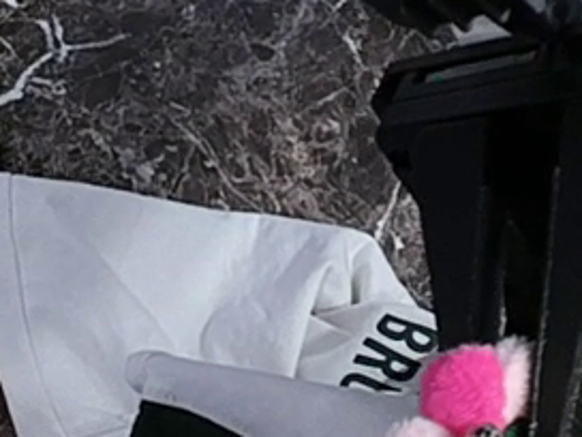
Which is nearest the camera out of the spot at pixel (315,300) and the spot at pixel (270,193)?
=> the spot at pixel (315,300)
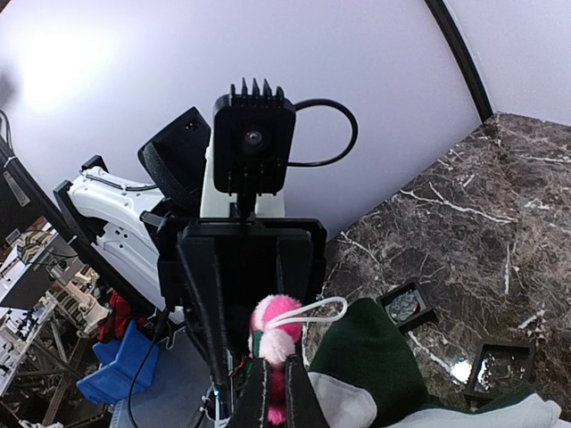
Which is nearest the camera out of the spot at pixel (44,353) and the spot at pixel (475,69)?
=> the spot at pixel (475,69)
